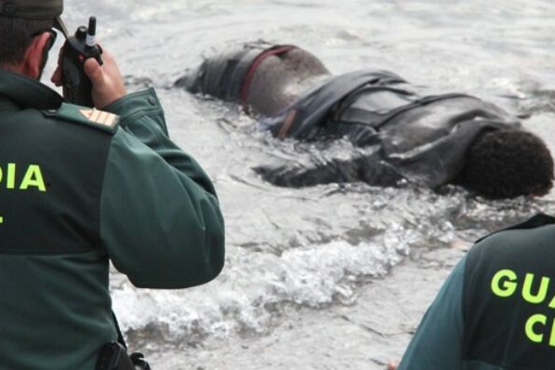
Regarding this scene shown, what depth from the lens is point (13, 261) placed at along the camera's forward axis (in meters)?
4.86

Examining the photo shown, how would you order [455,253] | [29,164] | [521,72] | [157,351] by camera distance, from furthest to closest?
[521,72] > [455,253] > [157,351] > [29,164]

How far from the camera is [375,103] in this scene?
16.5 m

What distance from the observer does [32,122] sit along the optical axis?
494 centimetres

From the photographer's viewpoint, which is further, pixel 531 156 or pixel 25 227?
pixel 531 156

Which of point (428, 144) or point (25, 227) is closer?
point (25, 227)

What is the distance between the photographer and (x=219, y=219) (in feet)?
17.4

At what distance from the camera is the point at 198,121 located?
61.0ft

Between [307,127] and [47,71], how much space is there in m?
4.04

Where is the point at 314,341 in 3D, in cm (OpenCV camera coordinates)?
(16, 68, 1139)

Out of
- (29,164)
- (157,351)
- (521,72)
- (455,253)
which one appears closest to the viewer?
(29,164)

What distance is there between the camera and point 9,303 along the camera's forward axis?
4.88 m

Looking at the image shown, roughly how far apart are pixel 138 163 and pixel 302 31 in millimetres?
19859

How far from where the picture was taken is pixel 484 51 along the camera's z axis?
24.0 m

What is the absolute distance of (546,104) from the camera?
68.4 feet

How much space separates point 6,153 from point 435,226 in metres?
10.1

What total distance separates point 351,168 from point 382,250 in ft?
6.57

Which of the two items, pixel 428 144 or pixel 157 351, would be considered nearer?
pixel 157 351

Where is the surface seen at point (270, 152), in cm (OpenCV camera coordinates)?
(-5, -21, 1705)

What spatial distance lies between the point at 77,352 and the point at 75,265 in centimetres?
21

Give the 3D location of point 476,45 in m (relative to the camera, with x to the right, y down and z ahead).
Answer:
(1.85, -1.30, 24.41)

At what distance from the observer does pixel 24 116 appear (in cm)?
495

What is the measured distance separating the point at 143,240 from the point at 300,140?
39.4ft
